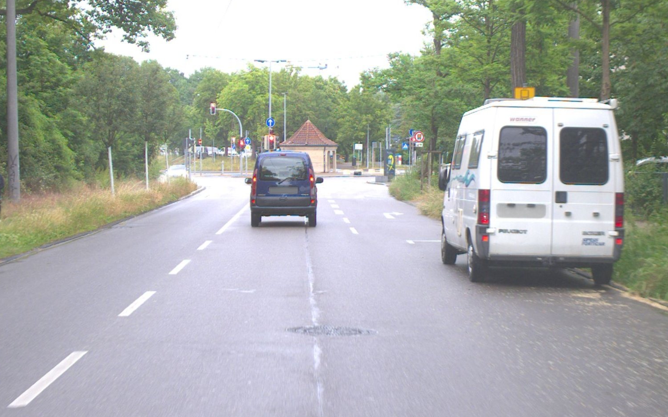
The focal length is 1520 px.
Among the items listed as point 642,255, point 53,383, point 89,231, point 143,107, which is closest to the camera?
point 53,383

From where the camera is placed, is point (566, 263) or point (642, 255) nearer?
point (566, 263)

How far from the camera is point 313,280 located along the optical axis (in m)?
20.2

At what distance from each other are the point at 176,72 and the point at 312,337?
144 feet

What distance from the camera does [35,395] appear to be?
10148mm

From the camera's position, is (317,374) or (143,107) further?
(143,107)

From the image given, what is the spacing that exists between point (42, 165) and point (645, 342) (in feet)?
174

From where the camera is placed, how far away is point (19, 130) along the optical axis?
63303 mm

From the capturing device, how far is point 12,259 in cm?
2545

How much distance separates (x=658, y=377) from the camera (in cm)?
1148

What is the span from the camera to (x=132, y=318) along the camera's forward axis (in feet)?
50.2

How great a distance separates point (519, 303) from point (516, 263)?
8.57ft

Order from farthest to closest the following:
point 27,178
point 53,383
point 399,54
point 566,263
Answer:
point 399,54 → point 27,178 → point 566,263 → point 53,383

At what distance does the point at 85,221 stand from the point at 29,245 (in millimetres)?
5984

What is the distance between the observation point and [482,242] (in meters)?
21.1

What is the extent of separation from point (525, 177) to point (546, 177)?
0.27 meters

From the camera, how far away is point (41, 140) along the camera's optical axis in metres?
62.2

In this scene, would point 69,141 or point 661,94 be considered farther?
point 69,141

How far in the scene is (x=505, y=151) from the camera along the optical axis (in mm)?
19913

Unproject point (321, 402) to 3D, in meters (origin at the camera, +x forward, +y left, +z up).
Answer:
(9.73, 0.08, -1.24)

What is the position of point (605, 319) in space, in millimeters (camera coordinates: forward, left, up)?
(16014, -2845, -1163)

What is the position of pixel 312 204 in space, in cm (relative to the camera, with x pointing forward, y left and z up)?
(3610, 52, 10)

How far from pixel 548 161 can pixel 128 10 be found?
41.9 meters
